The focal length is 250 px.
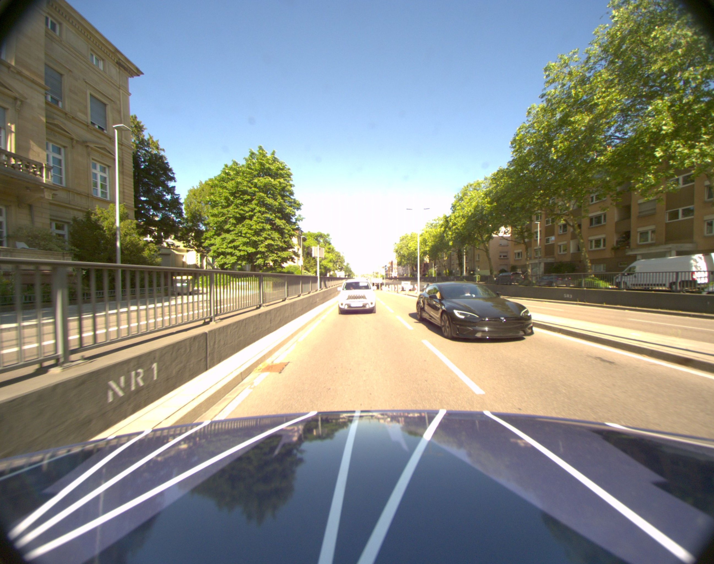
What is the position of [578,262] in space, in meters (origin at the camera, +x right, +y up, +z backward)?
(27.94, 2.78, -31.80)

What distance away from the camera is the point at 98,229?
13.8 m

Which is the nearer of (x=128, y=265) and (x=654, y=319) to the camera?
(x=654, y=319)

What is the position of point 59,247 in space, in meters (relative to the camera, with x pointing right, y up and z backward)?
(-14.37, 1.79, -12.07)

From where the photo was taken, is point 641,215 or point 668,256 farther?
point 641,215

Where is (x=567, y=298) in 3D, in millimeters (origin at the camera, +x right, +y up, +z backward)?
(14381, -921, -17247)

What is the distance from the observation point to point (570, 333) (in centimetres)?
645

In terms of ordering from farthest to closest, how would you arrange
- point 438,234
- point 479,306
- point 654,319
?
1. point 438,234
2. point 654,319
3. point 479,306

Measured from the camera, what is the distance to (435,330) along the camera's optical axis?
7175mm

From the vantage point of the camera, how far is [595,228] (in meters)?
29.4

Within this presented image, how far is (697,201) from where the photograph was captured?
2041 centimetres

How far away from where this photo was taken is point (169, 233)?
23.7 m

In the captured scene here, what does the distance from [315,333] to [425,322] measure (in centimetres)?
368

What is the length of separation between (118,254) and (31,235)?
9.75 ft

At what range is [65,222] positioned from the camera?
14.1m

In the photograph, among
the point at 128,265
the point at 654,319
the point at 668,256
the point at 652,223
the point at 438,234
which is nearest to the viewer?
the point at 654,319

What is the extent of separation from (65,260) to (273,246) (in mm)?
14547

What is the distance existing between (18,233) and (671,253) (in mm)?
41996

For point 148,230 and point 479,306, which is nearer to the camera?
point 479,306

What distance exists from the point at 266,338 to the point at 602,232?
125ft

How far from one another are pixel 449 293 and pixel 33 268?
16.5 m

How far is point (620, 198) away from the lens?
87.1ft

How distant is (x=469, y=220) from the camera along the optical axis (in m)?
36.9
